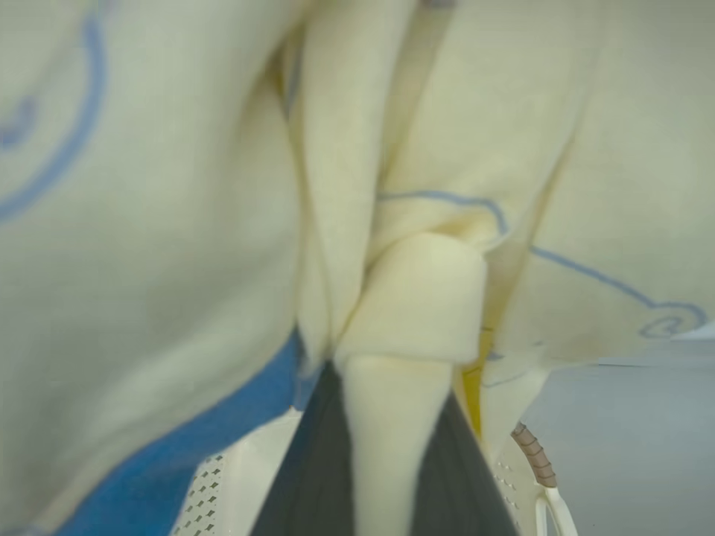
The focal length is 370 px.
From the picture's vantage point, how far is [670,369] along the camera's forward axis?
35.4cm

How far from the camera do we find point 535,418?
344 mm

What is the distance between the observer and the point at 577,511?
324 millimetres

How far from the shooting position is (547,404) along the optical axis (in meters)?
0.35
